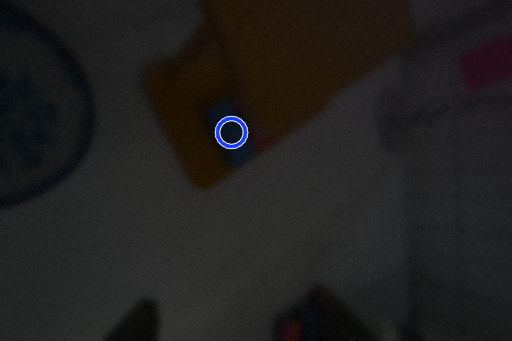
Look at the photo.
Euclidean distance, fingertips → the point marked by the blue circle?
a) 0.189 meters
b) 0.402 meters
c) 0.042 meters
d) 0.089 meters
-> a
